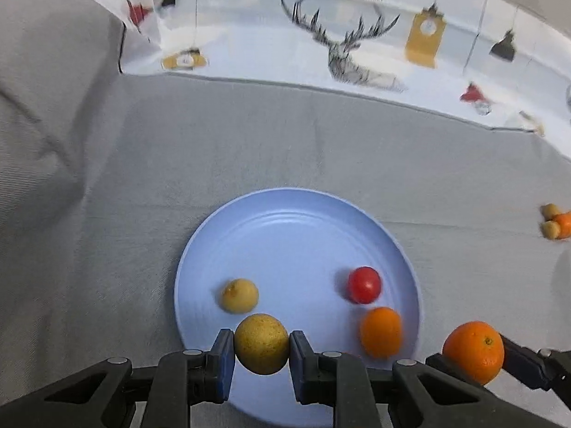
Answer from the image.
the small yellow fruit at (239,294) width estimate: 2.7 centimeters.
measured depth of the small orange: 23.9 centimeters.
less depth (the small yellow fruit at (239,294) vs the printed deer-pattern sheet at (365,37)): The small yellow fruit.
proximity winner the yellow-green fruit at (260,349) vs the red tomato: The yellow-green fruit.
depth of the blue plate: 29.2 centimeters.
